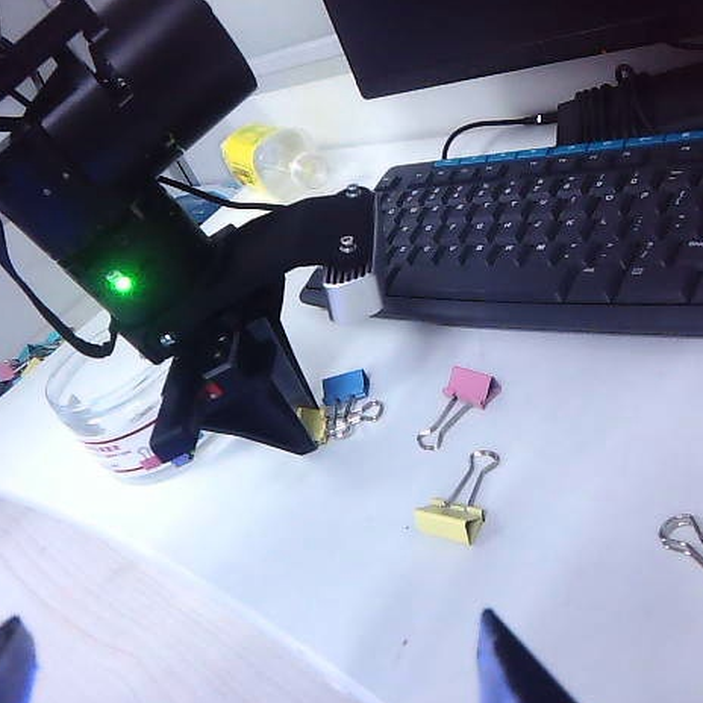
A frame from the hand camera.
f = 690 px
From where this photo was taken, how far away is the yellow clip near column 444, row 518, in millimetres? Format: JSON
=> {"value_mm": 286}
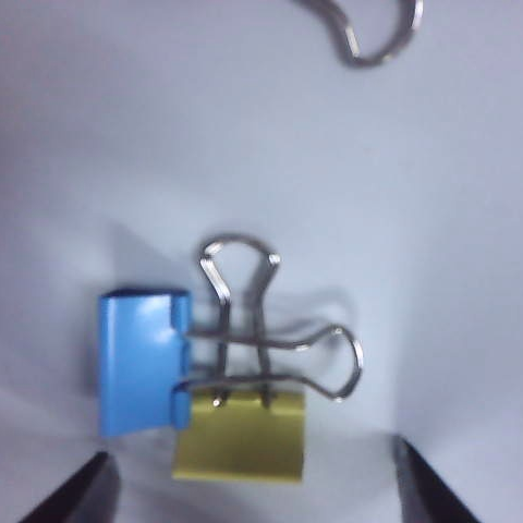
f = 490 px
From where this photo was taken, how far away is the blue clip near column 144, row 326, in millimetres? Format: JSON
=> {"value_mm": 90}
